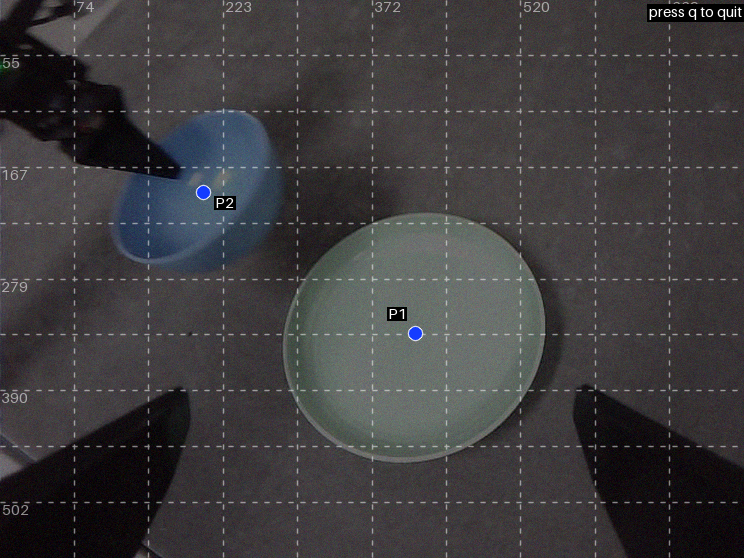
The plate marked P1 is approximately twenty centimetres in width.
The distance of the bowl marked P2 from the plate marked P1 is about twenty-one centimetres.
